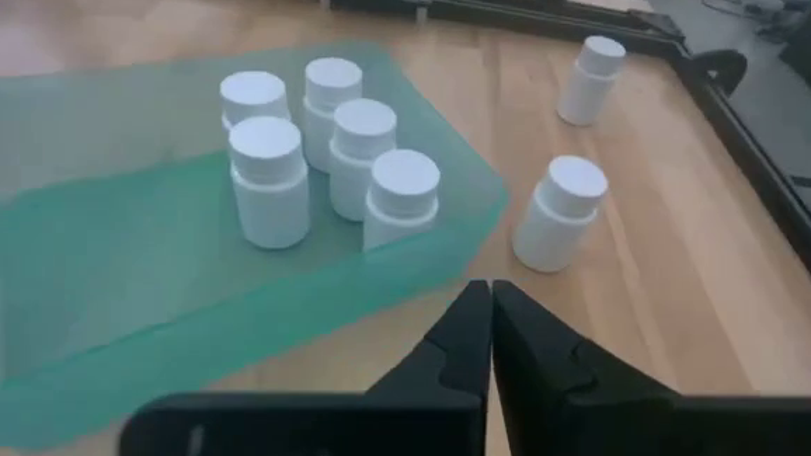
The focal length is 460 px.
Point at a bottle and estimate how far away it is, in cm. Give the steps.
Position in the image: (563, 208)
Edge pixels: (533, 268), (587, 160)
Size in pixels = √((587 - 533)² + (268 - 160)²) = 121 px
True size ≈ 7.6 cm
Depth = focal length · true size / size in pixels = 460 · 7.6 / 121 = 28.9 cm
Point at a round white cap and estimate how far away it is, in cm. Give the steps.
Position in the image: (264, 138)
Edge pixels: (229, 150), (300, 150)
Size in pixels = 300 - 229 = 71 px
True size ≈ 3.5 cm
Depth = focal length · true size / size in pixels = 460 · 3.5 / 71 = 22.7 cm
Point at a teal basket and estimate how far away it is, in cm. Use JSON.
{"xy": [148, 303], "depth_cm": 24.1}
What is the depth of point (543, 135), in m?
0.413
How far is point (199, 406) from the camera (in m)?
0.035
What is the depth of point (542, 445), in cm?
7.2
